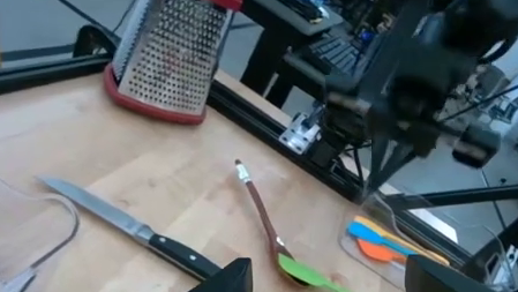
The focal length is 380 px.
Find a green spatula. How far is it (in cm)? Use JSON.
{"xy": [300, 270], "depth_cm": 45.6}
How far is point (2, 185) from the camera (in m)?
0.35
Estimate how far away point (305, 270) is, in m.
0.46
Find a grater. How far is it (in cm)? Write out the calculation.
Location: (158, 73)
Opposite edges: (125, 31), (217, 60)
Apparent span = √((217 - 125)² + (60 - 31)²) = 96 px
True span ≈ 12.8 cm
Distance = focal length · true span / apparent span = 380 · 12.8 / 96 = 50.7 cm
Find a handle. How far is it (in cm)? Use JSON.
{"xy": [171, 251], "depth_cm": 37.9}
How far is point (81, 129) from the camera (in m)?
0.46
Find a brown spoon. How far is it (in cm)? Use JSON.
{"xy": [277, 246], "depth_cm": 47.8}
